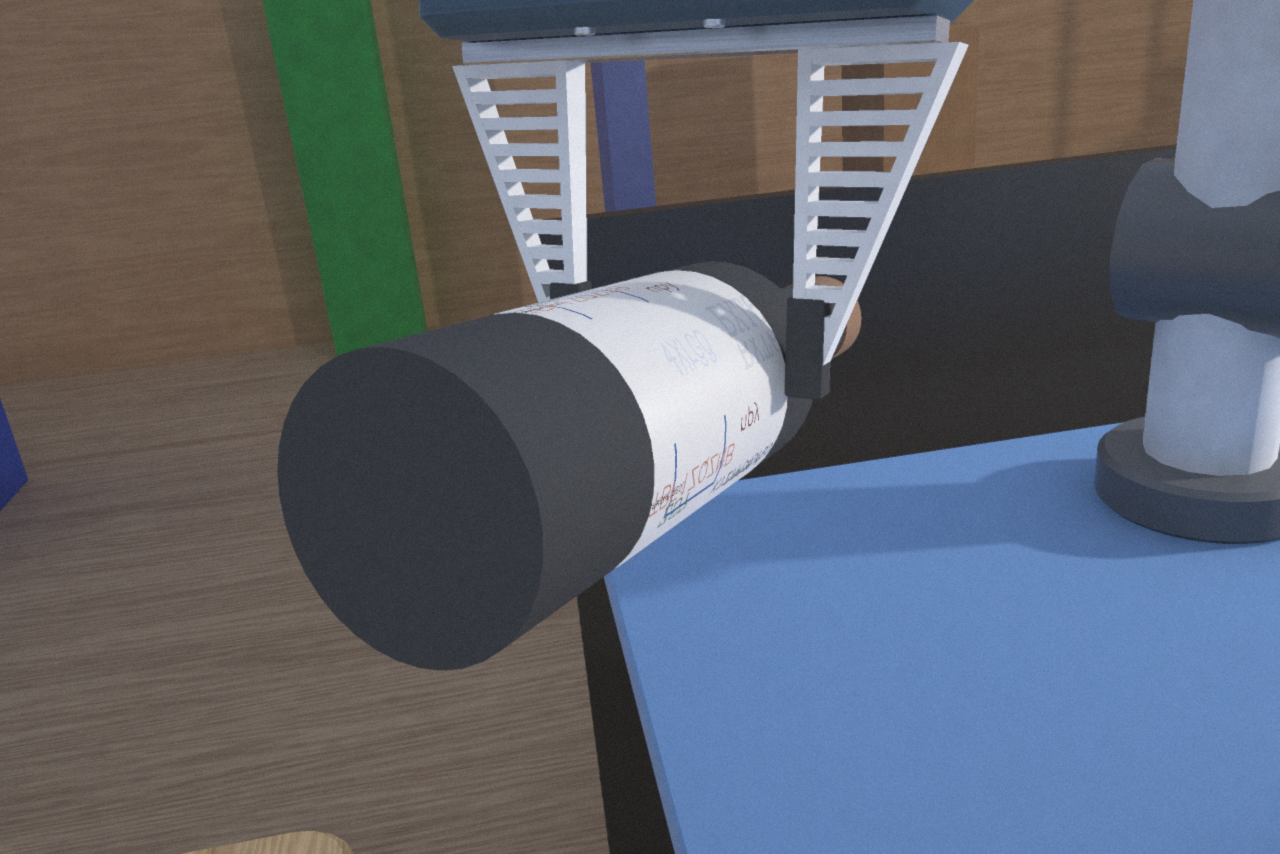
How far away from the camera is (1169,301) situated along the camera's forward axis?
2.073 feet

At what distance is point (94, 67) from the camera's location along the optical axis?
2.92m

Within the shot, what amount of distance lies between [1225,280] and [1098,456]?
0.15m

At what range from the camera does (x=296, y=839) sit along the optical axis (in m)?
0.68

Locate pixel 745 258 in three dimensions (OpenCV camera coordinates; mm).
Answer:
(92, -147, 923)

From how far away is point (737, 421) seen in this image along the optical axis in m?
0.24

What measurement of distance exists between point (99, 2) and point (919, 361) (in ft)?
9.12

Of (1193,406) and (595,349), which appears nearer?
(595,349)

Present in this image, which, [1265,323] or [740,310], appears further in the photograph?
[1265,323]

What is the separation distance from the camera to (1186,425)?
2.150 feet

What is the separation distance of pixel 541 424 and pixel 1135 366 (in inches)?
38.80

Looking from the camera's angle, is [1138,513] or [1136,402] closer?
[1138,513]

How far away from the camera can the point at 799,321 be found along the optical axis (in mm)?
261

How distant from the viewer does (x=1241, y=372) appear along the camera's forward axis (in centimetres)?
62.8

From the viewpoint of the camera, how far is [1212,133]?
59.3cm

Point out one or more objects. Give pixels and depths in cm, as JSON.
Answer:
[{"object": "bottle", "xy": [529, 452], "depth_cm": 17.4}]

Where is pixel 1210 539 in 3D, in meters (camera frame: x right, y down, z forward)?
(0.349, 0.069, 0.645)

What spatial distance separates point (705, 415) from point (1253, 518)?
1.780 ft
